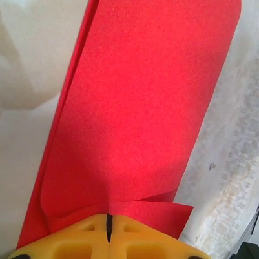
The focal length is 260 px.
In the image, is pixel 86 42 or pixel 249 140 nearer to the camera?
pixel 86 42

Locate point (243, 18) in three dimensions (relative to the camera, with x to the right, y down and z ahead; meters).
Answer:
(0.068, -0.066, 0.158)

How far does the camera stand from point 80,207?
8.1 cm

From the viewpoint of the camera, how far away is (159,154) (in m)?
0.116

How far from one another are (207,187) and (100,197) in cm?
13.2

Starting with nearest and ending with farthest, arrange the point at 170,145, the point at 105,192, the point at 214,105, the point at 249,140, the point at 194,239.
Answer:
the point at 105,192 → the point at 170,145 → the point at 214,105 → the point at 194,239 → the point at 249,140

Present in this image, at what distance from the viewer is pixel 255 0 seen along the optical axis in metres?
0.166

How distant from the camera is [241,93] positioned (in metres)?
0.199

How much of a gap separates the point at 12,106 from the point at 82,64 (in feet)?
0.072

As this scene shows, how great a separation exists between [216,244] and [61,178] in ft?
0.959

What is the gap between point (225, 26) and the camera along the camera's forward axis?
133mm

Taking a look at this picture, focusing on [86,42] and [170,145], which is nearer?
[86,42]

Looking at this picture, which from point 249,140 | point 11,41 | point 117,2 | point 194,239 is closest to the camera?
point 11,41

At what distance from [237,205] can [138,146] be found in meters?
0.295

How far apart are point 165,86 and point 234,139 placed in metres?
0.146

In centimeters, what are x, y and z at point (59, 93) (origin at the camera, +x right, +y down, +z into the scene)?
(-1.7, -0.9, 6.2)

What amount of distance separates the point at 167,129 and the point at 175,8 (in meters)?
0.048

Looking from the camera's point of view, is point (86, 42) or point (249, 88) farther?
point (249, 88)

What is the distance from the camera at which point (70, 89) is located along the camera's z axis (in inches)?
2.56

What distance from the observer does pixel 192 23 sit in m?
0.105

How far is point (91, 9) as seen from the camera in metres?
0.063

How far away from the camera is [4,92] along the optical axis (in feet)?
0.166

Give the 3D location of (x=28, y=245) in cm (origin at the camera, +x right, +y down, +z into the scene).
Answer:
(-2.7, 3.2, 6.6)
